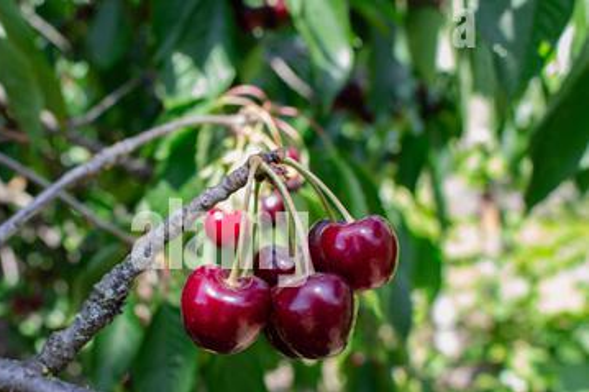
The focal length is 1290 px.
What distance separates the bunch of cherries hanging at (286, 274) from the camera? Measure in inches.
14.3
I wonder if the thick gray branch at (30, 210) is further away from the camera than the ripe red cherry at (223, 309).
Yes
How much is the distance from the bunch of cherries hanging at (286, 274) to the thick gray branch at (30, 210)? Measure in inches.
4.2
